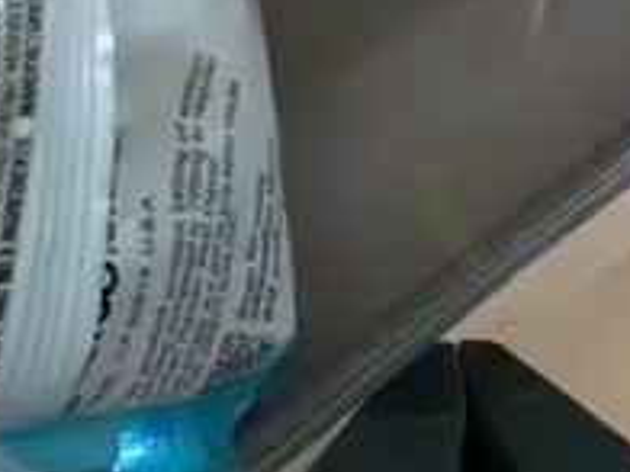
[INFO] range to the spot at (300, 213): 15 centimetres.
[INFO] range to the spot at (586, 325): 14 centimetres.
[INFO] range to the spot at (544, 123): 15 centimetres.
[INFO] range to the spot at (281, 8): 15 centimetres.
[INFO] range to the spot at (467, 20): 15 centimetres.
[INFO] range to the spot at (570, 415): 9 centimetres.
